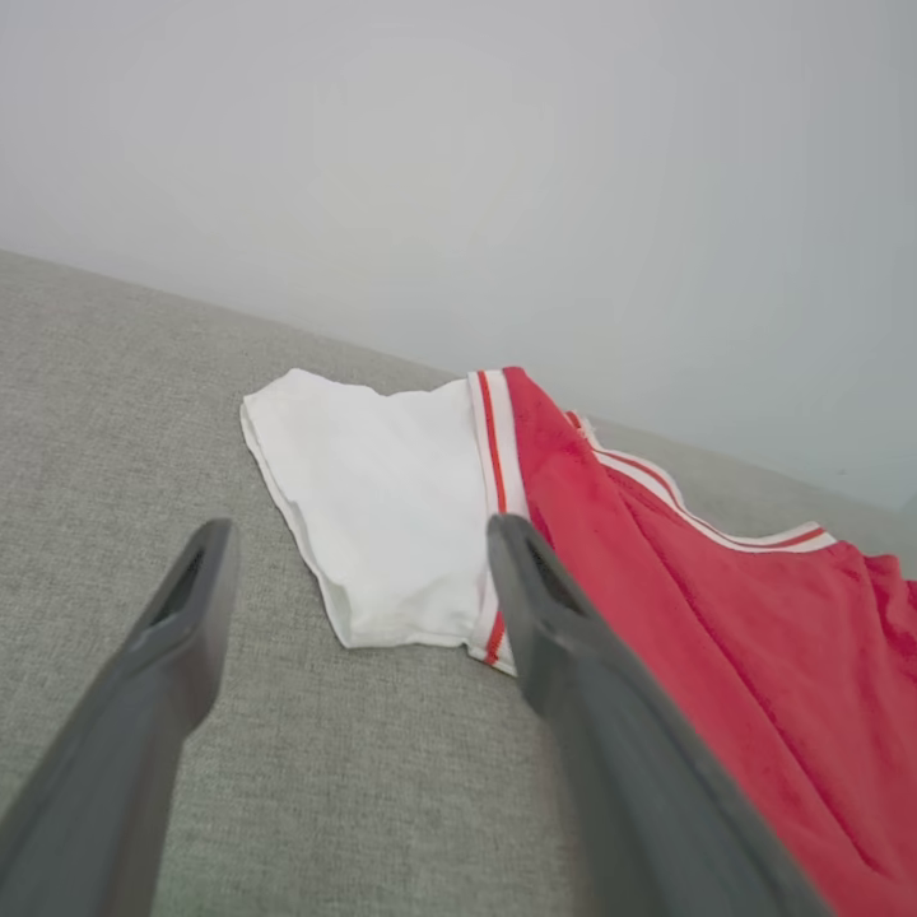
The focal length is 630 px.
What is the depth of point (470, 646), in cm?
20.5
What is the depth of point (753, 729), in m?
0.197
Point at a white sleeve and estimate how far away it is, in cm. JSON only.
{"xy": [366, 456], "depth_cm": 26.4}
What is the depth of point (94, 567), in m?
0.193
